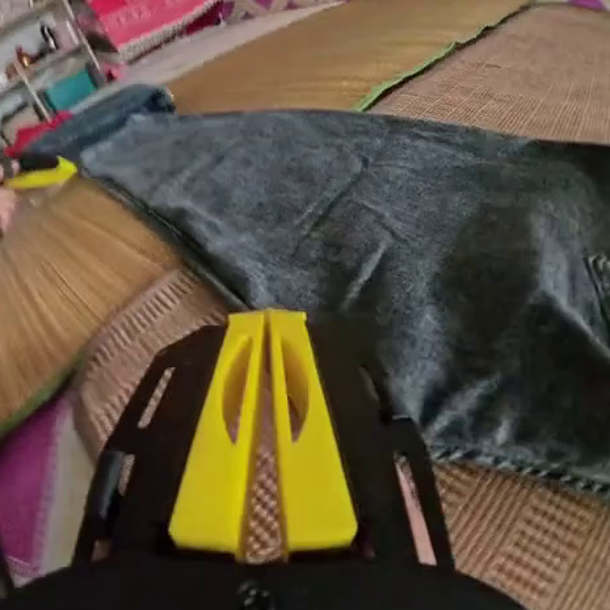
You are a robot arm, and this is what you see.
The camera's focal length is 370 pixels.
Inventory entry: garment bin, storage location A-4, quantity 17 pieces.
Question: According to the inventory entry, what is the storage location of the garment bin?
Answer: Location A-4.

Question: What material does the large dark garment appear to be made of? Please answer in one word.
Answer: Denim

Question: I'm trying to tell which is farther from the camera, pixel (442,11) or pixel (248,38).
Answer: Pixel (248,38).

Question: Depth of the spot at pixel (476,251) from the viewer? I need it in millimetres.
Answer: Approximately 314 millimetres.

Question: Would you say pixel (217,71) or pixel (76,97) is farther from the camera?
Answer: Pixel (76,97).

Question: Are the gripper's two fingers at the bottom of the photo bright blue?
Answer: No, they are yellow.

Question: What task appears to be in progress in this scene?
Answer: Handling or folding clothing.

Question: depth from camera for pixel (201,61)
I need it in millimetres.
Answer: Approximately 1485 millimetres.

